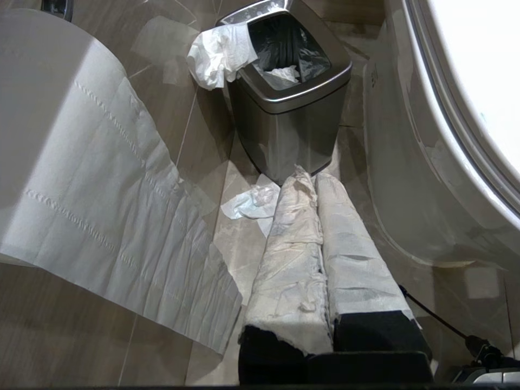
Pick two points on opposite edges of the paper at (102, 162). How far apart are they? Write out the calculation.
Real size ≈ 9.6 cm
Edges: (56, 275), (133, 90)
Size in the image = √((133 − 56)² + (275 − 90)²) = 200 px
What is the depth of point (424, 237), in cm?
62.7
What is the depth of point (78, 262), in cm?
15.8
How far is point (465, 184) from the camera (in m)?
0.352
